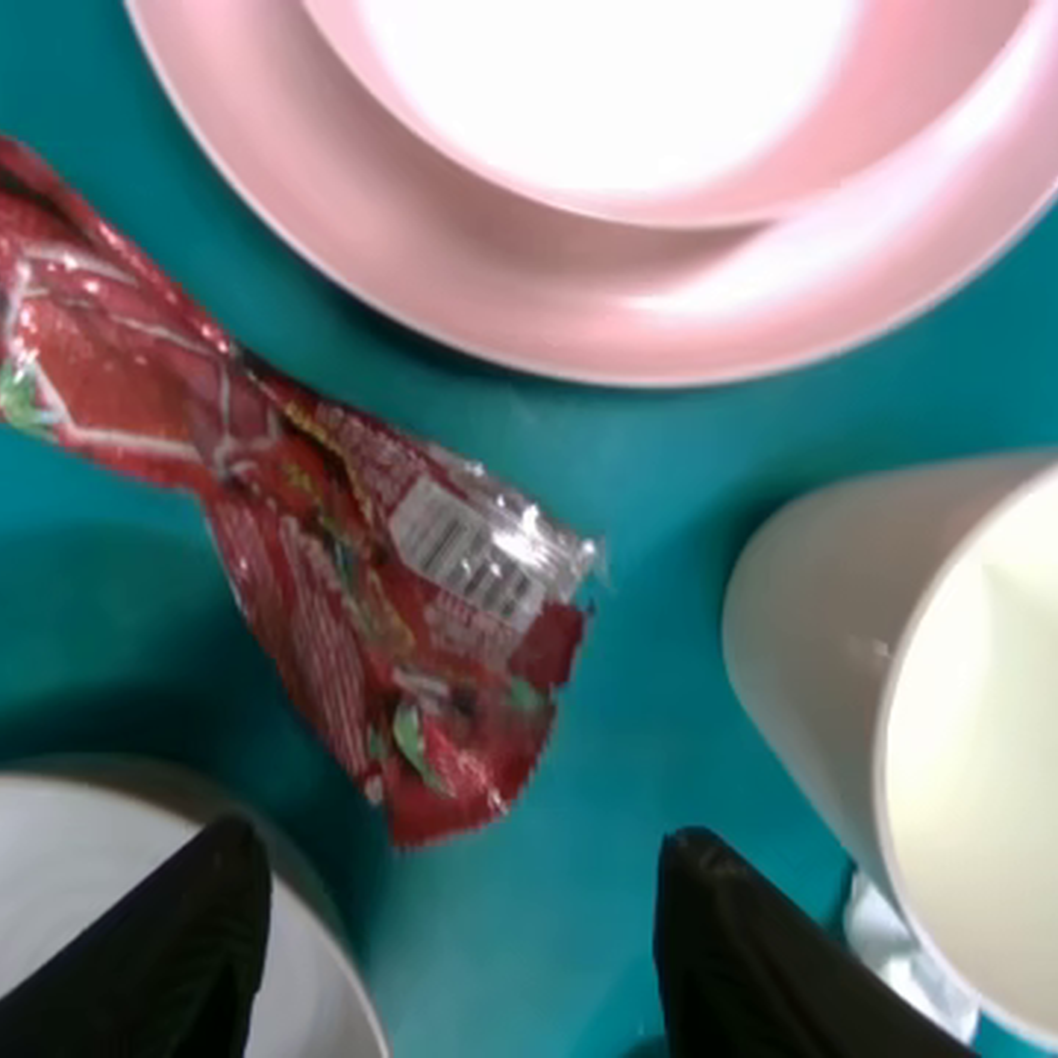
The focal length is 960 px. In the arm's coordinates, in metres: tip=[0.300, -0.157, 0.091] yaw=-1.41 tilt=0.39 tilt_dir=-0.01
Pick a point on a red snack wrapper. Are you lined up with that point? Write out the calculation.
Red snack wrapper: at (409, 574)
Spot straight below the gripper: (441, 757)
Error right in the image ~ -0.004 m
Error up in the image ~ 0.021 m
Image right, in the arm's axes = (cos(yaw), sin(yaw)) = (cos(-1.41), sin(-1.41)) = (0.160, -0.987)
Image up, in the arm's axes = (-sin(yaw), cos(yaw)) = (0.987, 0.160)
Move = error right * image right + error up * image up = -0.004 * (0.160, -0.987) + 0.021 * (0.987, 0.160) = (0.020, 0.007) m
Target = tip + move = (0.300, -0.157) + (0.020, 0.007) = (0.320, -0.150) m
Distance to move = sqrt(0.020**2 + 0.007**2) = 0.021 m
Lined up (within 0.02 m)? 0.021 >= 0.02, so no
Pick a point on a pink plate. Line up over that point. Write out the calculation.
Pink plate: at (577, 298)
Spot straight below the gripper: (441, 757)
Error right in the image ~ 0.026 m
Error up in the image ~ 0.071 m
Image right, in the arm's axes = (cos(yaw), sin(yaw)) = (cos(-1.41), sin(-1.41)) = (0.160, -0.987)
Image up, in the arm's axes = (-sin(yaw), cos(yaw)) = (0.987, 0.160)
Move = error right * image right + error up * image up = 0.026 * (0.160, -0.987) + 0.071 * (0.987, 0.160) = (0.074, -0.014) m
Target = tip + move = (0.300, -0.157) + (0.074, -0.014) = (0.374, -0.171) m
Distance to move = sqrt(0.074**2 + (-0.014)**2) = 0.075 m
Lined up to begin with (within 0.02 m)? 0.075 >= 0.02, so no
